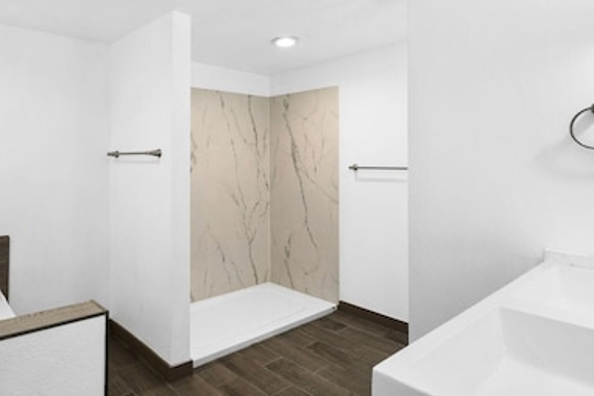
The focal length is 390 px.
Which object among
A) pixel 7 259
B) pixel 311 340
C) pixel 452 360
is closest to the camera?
pixel 452 360

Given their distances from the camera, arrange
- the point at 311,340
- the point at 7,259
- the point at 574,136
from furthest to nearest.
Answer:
1. the point at 311,340
2. the point at 7,259
3. the point at 574,136

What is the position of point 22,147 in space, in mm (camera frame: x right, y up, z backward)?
(-1901, 345, -2381)

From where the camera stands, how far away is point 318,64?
367 cm

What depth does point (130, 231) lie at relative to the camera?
8.68 ft

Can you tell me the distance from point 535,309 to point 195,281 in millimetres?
2841

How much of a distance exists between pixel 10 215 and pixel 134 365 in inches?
51.3

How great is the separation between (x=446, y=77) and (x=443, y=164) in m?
0.41

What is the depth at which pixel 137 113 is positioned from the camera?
2.49 m

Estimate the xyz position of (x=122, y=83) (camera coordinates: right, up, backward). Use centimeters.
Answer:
(-131, 86, -265)

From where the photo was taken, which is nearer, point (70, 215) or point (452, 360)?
point (452, 360)

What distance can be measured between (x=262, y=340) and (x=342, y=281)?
100 cm

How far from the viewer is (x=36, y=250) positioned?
2.50m

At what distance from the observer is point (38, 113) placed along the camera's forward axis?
243cm

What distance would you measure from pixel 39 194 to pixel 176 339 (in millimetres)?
1392

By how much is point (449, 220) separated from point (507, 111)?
54 cm

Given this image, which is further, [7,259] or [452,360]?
[7,259]

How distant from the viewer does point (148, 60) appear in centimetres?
237

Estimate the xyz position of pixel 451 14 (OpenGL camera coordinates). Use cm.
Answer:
(70, 87, -189)

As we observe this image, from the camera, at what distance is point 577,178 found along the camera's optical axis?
168 centimetres

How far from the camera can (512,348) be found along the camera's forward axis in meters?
1.30

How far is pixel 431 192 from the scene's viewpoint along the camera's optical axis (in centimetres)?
202

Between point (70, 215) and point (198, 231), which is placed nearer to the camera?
point (70, 215)
